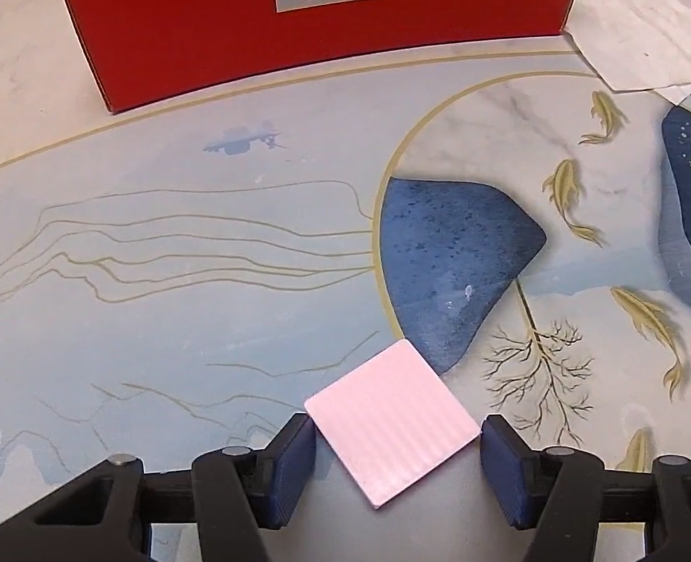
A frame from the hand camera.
How distant is the spot at pixel (364, 124) from the spot at pixel (225, 281)? I need it in millimetres. A rough figure will do.

105 mm

From where this photo was taken, how far away is the spot at pixel (86, 76)? I need it in millimetres. A rough figure will do.

292 mm

depth from camera for the spot at pixel (163, 87)
I need it in millimetres. A rough figure will do.

261 mm

Give the depth of the spot at pixel (386, 274) relative to the camera. I need it in millimetres. A rough figure will do.

202 mm

What is the depth value of the spot at pixel (225, 281)? I need it in millimetres. A rough figure will do.

204 mm

Along the viewing direction, how far away is the spot at pixel (147, 343)? I need it in millimetres. A rough figure will do.

192 mm

What's the depth to the spot at pixel (121, 514)? I need it in millimetres. A rough figure will do.

75 mm

